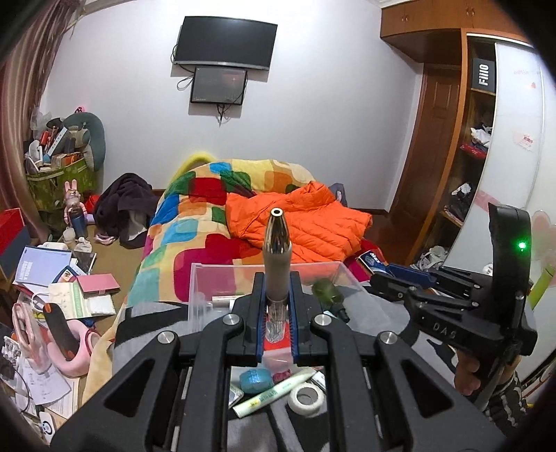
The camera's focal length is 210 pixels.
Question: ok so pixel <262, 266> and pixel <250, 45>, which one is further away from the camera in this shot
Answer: pixel <250, 45>

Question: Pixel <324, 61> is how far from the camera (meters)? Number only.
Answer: 1.44

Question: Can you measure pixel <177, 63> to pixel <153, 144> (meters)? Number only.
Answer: 0.68

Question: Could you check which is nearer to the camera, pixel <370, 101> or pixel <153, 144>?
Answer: pixel <153, 144>

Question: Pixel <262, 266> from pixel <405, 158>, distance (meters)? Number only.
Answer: 2.51

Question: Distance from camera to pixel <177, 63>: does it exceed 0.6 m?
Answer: yes

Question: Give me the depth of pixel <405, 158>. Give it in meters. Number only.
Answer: 2.13

